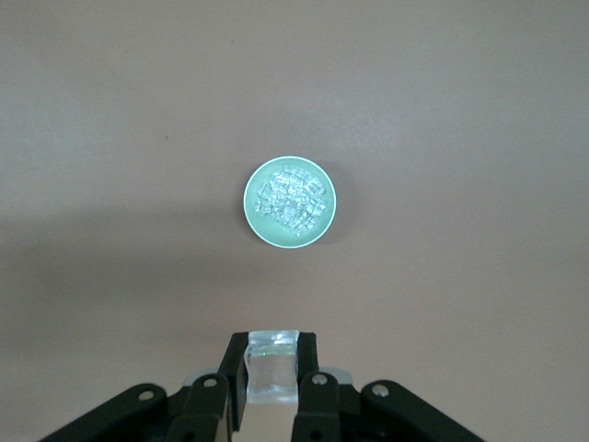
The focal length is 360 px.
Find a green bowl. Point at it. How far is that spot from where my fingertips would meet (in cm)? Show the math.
Where the fingertips would meet: pixel (273, 352), depth ~ 16.4 cm
Green bowl: pixel (277, 235), depth ~ 55.0 cm
Ahead = object depth - fingertip depth = 55.0 - 16.4 = 38.6 cm
Right of the fingertips ~ -1.9 cm
Down from the fingertips ~ -4.0 cm
Straight-line distance = sqrt(ahead**2 + right**2 + down**2) = sqrt(38.6**2 + (-1.9)**2 + (-4.0)**2) = 38.9 cm
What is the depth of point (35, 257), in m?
0.589
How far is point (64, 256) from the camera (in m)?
0.588
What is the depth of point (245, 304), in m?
0.600
